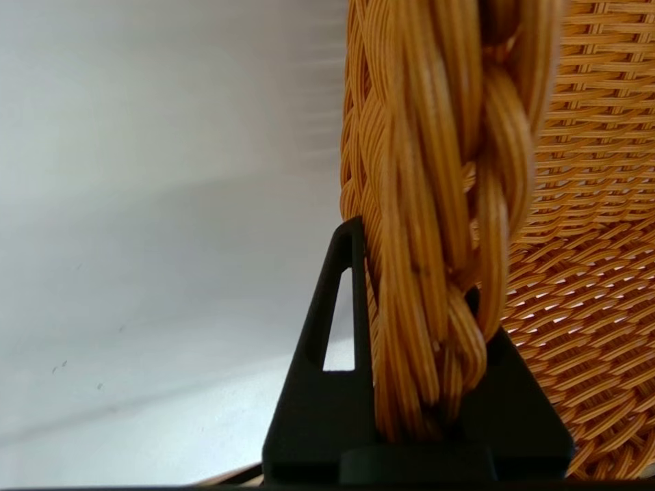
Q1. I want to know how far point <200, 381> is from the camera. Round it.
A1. Approximately 21 centimeters.

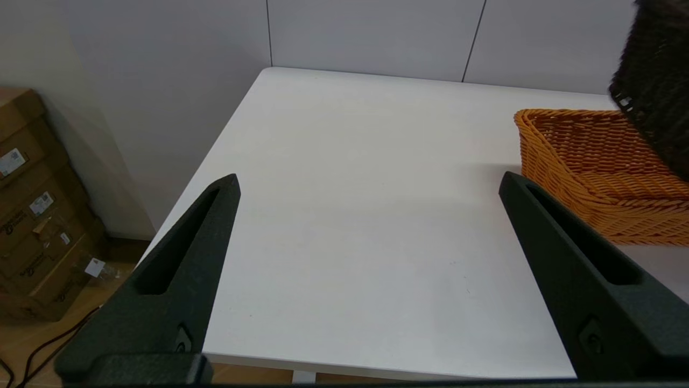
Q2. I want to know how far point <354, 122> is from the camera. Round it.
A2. Approximately 57 centimeters.

